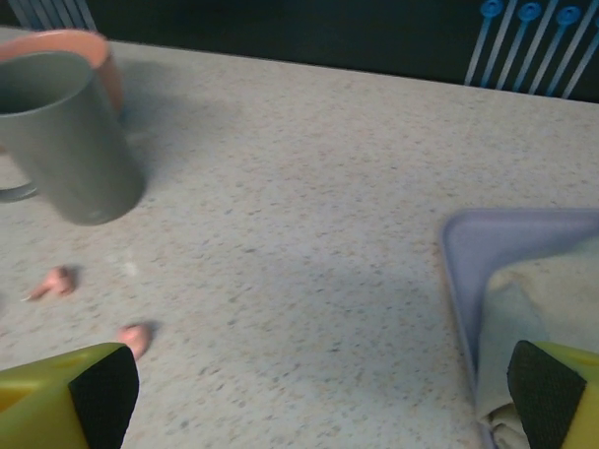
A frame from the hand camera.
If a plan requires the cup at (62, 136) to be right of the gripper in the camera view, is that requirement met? No.
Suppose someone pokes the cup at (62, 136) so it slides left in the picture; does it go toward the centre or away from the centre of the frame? Away from the centre.
